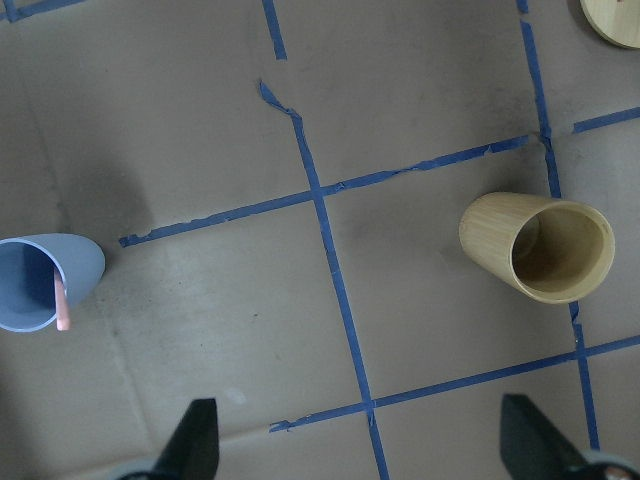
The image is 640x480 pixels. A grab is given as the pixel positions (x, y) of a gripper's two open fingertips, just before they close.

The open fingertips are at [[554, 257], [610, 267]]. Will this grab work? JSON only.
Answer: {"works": true}

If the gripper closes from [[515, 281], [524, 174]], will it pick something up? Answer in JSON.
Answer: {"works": false, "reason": "finger_hits_object"}

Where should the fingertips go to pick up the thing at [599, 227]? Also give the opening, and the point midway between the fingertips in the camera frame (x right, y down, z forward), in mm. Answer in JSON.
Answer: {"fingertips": [[524, 296], [567, 195]], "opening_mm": 90, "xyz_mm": [182, 9, 382]}

